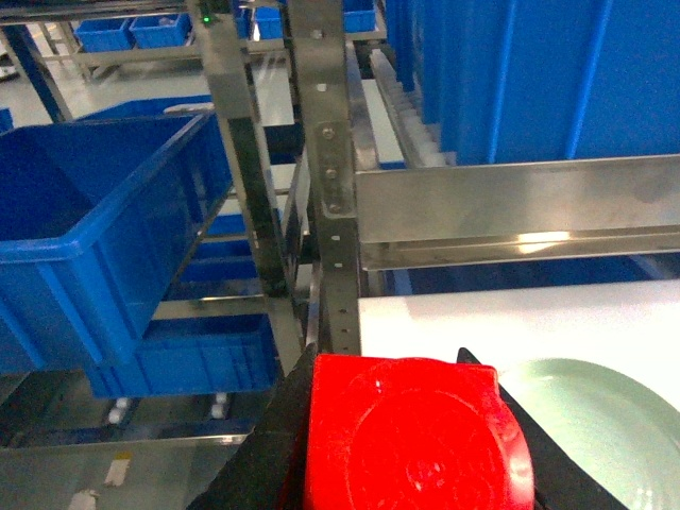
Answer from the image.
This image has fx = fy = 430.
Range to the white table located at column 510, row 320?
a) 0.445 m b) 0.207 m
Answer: a
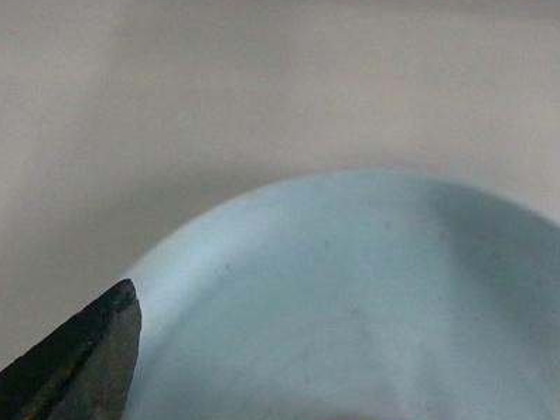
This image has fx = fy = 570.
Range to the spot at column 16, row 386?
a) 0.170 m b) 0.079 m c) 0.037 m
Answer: b
